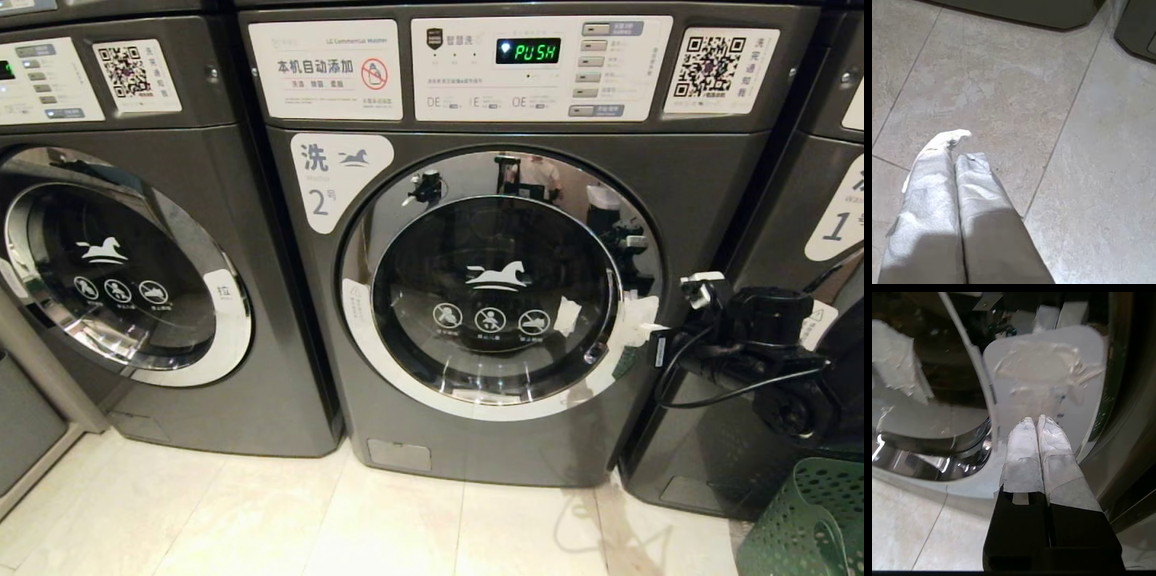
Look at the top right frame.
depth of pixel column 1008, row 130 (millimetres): 954
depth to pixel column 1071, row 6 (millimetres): 939
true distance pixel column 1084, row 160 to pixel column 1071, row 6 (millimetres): 289
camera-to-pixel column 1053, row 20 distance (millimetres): 989
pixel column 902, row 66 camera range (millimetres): 998
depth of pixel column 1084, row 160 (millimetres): 938
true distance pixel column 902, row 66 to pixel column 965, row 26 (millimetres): 161
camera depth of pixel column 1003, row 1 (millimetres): 964
